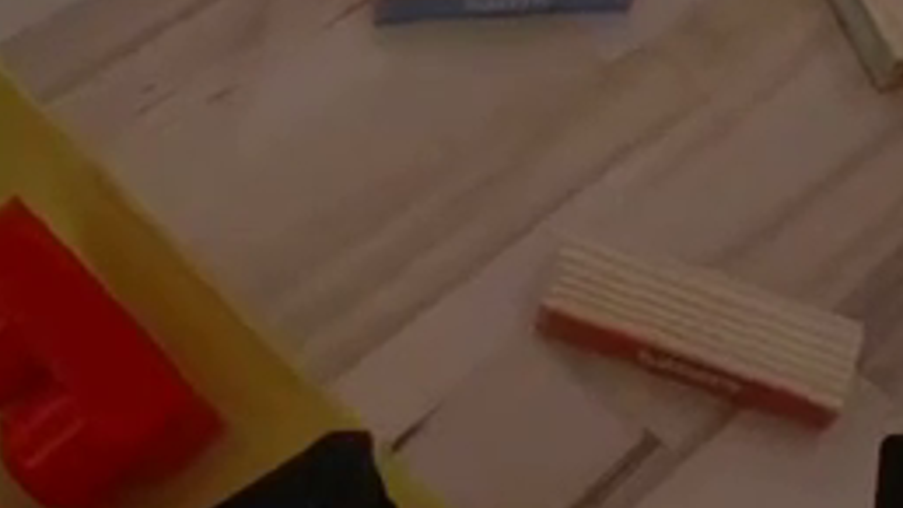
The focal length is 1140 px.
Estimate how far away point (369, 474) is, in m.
0.098
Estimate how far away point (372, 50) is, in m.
0.319
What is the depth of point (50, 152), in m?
0.248
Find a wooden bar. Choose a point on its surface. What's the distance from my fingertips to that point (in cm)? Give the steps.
Where the fingertips would meet: pixel (641, 495), depth ≈ 11.0 cm
Wooden bar: pixel (701, 324), depth ≈ 27.2 cm
Ahead = object depth - fingertip depth = 27.2 - 11.0 = 16.2 cm
Right of the fingertips ≈ 3.0 cm
Down from the fingertips ≈ -1.3 cm
Total distance = sqrt(ahead^2 + right^2 + down^2) = sqrt(16.2^2 + 3.0^2 + (-1.3)^2) = 16.5 cm
